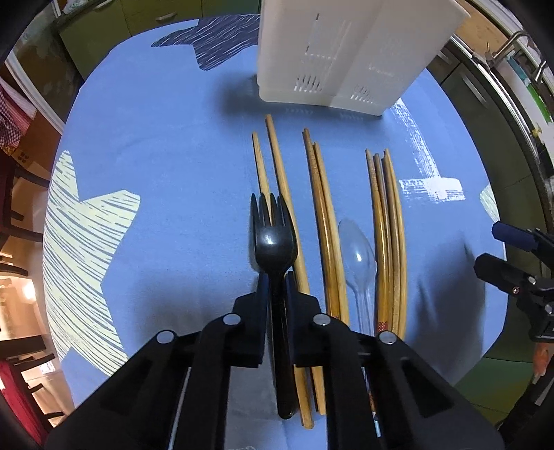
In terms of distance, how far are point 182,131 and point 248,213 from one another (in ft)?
0.300

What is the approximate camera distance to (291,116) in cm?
16.9

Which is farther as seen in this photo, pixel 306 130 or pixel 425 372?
pixel 306 130

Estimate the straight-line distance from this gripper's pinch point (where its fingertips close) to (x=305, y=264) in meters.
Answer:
0.025

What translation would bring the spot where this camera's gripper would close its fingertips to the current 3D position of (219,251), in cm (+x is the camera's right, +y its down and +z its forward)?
(-3.6, -1.9, 0.6)

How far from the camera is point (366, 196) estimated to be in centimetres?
16.1

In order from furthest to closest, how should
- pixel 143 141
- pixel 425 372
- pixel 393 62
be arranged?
pixel 143 141, pixel 393 62, pixel 425 372

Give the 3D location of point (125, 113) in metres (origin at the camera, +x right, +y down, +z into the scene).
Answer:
(-0.150, -0.113, 0.151)

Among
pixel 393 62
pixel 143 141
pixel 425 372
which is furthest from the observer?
pixel 143 141

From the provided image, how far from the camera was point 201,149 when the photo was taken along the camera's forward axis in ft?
0.496

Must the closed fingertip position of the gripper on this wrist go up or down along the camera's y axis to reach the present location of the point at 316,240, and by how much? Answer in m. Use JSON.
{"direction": "up", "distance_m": 0.025}

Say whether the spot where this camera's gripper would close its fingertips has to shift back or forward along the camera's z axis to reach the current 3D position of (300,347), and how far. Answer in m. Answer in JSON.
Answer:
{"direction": "back", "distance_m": 0.063}

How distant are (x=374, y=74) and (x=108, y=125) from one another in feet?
0.824

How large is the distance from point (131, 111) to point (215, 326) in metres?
0.210

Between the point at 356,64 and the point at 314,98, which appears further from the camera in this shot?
the point at 314,98

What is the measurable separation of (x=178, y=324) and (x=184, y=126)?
0.506 feet

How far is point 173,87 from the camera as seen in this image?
164 mm

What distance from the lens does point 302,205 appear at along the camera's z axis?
151 mm

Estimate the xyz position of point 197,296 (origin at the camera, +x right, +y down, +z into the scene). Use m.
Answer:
(-0.051, 0.046, 0.128)

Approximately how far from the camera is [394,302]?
14.1cm

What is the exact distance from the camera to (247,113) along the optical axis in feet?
0.538

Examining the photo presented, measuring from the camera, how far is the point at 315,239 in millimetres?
146

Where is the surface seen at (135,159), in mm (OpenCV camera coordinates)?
(-116, -56, 142)

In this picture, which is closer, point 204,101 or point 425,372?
point 425,372

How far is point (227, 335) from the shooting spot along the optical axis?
2.65 inches

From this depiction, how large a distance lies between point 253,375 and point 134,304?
9.7 centimetres

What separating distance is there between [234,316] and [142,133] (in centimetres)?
17.0
